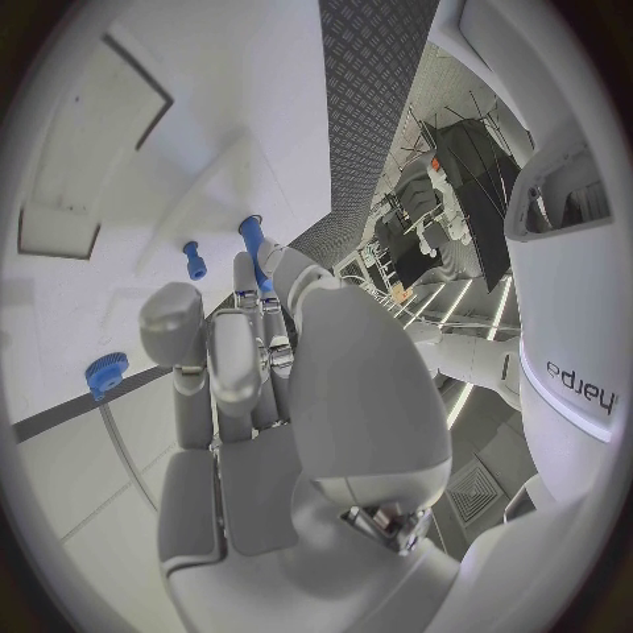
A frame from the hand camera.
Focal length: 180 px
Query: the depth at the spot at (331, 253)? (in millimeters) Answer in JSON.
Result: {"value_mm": 450}
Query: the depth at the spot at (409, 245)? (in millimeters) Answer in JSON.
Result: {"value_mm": 2218}
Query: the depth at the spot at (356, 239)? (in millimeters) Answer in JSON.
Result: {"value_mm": 482}
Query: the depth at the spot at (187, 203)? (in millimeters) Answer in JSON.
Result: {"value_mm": 79}
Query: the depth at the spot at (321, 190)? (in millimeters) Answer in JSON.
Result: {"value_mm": 167}
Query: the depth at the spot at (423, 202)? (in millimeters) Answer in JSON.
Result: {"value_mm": 1156}
